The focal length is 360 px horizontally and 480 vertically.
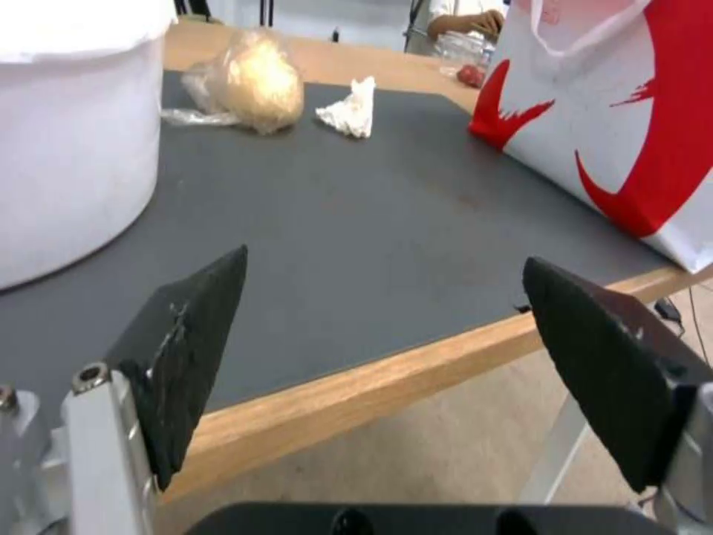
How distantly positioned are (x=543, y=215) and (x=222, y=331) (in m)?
0.355

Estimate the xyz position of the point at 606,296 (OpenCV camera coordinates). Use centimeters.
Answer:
(6.6, 0.5, 9.5)

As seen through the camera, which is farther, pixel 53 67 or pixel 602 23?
pixel 602 23

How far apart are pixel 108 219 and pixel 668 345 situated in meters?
0.242

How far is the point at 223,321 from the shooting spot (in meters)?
0.108

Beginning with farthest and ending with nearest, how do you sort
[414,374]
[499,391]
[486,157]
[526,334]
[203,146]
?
[499,391], [486,157], [203,146], [526,334], [414,374]

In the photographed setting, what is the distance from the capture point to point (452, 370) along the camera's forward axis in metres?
0.217

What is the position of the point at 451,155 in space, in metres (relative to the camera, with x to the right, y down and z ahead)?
(0.115, -0.103, 0.435)

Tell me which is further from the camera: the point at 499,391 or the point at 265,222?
the point at 499,391

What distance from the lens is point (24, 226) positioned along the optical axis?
161mm

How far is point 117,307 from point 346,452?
895 mm

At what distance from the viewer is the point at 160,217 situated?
0.236m

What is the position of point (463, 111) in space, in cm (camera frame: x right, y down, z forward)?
(17.6, -19.5, 59.3)

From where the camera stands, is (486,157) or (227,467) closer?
(227,467)

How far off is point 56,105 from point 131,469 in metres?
0.143

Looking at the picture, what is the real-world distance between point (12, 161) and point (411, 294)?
0.206 meters

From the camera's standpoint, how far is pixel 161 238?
8.80 inches

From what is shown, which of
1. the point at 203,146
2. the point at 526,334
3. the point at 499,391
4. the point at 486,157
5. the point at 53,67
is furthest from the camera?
the point at 499,391

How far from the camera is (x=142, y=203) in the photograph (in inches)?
9.12

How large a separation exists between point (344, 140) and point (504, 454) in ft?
3.252

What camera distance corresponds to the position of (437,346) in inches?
8.49

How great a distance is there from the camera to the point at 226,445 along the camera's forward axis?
155mm

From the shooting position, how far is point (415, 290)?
0.803ft
